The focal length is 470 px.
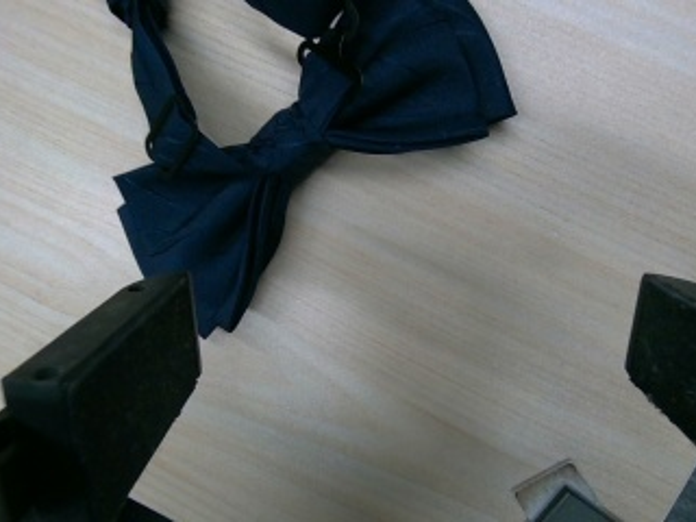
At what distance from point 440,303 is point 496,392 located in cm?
3.4

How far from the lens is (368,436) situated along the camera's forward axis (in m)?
0.157

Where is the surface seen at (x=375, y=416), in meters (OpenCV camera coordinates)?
(0.009, 0.051, 0.155)

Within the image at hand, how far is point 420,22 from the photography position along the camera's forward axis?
0.126 meters

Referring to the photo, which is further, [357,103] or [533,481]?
[533,481]

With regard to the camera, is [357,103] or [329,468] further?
[329,468]

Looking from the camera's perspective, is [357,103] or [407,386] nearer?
[357,103]

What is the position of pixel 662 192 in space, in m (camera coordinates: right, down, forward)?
(0.093, -0.020, 0.134)

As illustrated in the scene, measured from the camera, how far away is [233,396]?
0.162 metres

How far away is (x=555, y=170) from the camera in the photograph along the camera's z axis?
0.138 m

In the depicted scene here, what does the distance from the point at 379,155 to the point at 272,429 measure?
3.84 inches

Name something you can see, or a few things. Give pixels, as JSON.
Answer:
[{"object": "dark bow tie", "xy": [281, 140]}]

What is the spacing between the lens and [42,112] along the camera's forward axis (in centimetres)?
16.1

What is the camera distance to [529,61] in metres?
0.136

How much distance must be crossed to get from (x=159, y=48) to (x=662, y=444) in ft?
0.622

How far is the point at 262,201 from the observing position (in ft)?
0.440

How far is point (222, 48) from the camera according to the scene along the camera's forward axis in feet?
0.487
